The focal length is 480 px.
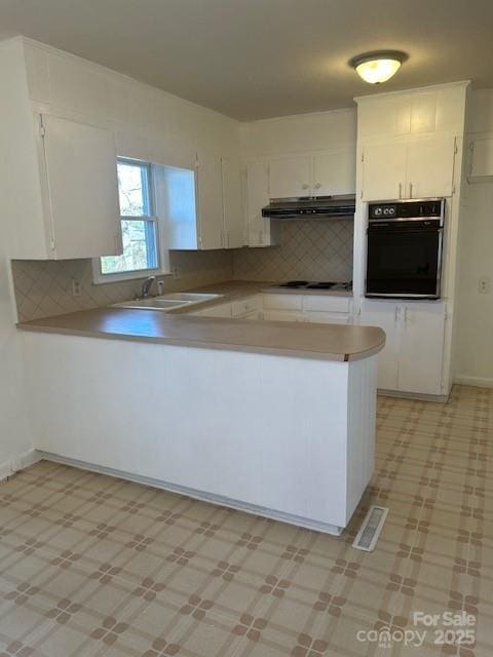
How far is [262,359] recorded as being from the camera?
223 cm

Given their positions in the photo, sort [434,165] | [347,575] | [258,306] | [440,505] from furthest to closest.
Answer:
[258,306] → [434,165] → [440,505] → [347,575]

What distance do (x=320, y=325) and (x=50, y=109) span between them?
1.91 metres

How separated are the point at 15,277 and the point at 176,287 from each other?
5.32 feet

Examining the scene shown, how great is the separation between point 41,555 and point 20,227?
173 centimetres

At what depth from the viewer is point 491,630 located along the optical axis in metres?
1.73

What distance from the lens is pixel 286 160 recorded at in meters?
4.43

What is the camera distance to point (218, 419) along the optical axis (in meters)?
2.40

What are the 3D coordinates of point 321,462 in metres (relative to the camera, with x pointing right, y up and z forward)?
(0.34, -0.61, 2.19)

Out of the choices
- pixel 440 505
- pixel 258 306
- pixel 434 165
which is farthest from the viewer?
pixel 258 306

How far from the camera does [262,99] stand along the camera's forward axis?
12.4ft

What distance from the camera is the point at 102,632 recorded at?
176 cm

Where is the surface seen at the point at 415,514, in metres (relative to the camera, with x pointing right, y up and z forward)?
(0.85, -0.94, 2.45)

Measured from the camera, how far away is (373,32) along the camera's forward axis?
2.55 metres

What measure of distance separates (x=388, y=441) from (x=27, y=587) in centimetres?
228

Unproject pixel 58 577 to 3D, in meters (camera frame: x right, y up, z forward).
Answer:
(-0.80, -1.06, 2.05)

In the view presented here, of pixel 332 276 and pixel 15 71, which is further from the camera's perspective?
pixel 332 276

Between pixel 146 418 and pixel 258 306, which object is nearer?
pixel 146 418

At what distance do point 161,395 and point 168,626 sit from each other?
3.54 ft

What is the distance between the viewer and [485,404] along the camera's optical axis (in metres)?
3.90

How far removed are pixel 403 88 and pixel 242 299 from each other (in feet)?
6.63

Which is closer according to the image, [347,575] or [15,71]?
[347,575]

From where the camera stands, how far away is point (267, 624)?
1780 mm
